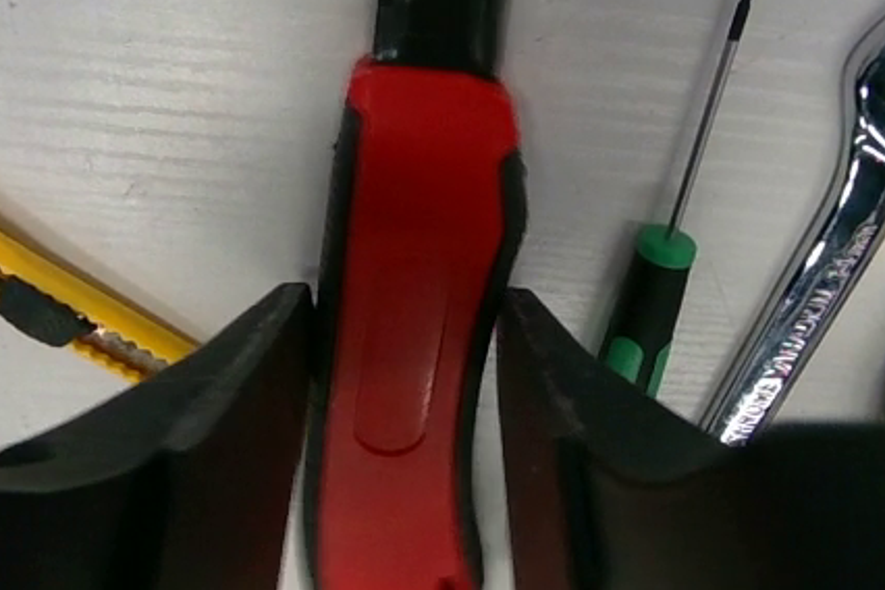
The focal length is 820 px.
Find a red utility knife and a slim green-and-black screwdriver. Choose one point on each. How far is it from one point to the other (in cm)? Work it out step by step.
Red utility knife: pixel (426, 208), depth ≈ 12.7 cm
Slim green-and-black screwdriver: pixel (634, 350), depth ≈ 14.8 cm
Offset across the image ≈ 4.6 cm
Depth offset = 14.8 − 12.7 = 2.1 cm
Total distance = √(offset across the image² + depth offset²) = √(4.6² + 2.1²) = 5.1 cm
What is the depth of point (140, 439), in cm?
7.9
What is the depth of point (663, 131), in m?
0.135
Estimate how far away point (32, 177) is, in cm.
14.0
